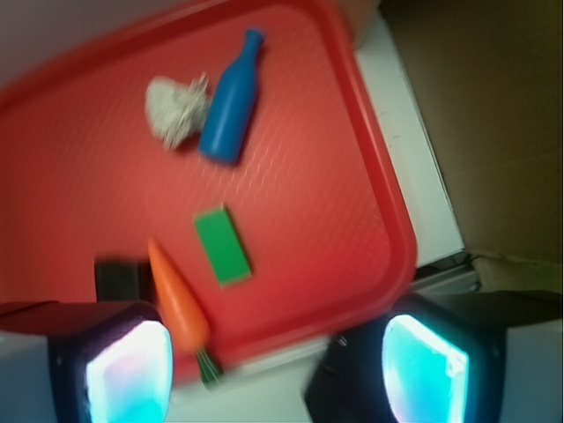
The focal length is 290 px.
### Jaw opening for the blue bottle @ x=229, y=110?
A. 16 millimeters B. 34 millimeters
B. 34 millimeters

